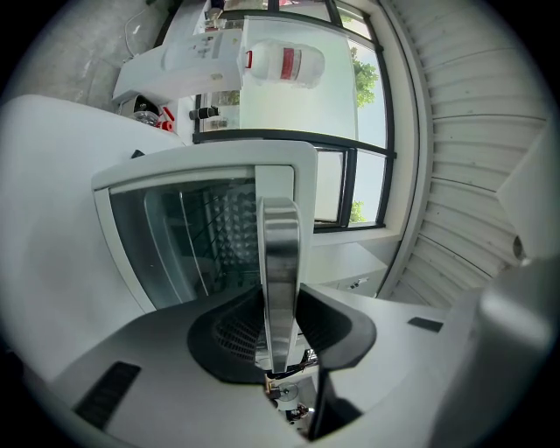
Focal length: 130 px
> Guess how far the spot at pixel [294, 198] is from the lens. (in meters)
Around 0.103 meters.
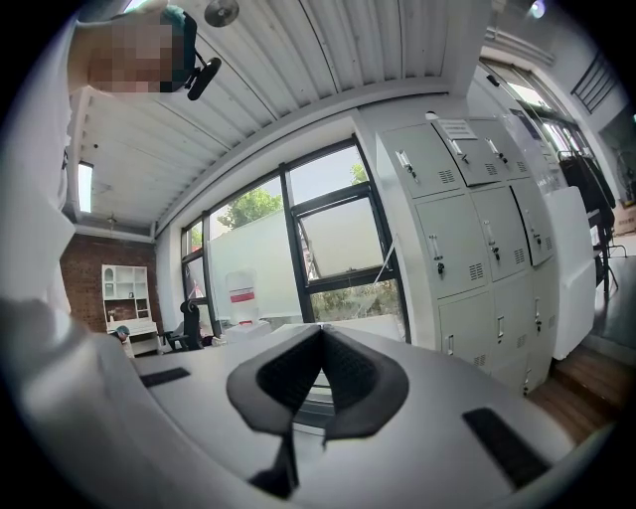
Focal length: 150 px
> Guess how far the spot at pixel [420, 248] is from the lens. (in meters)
Around 0.568 meters.
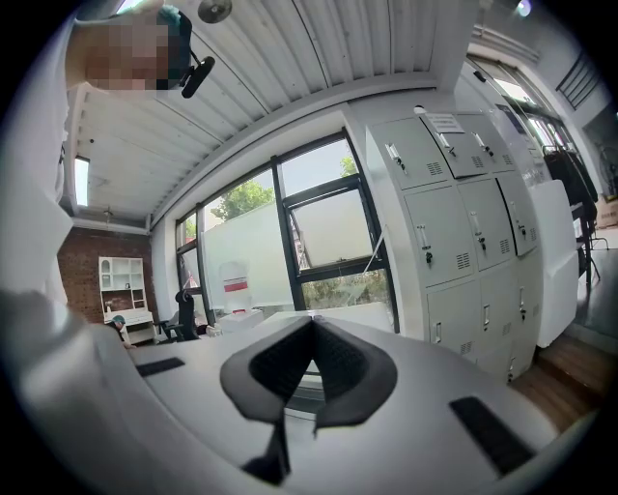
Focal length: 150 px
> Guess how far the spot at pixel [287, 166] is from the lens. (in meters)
Around 1.751 meters.
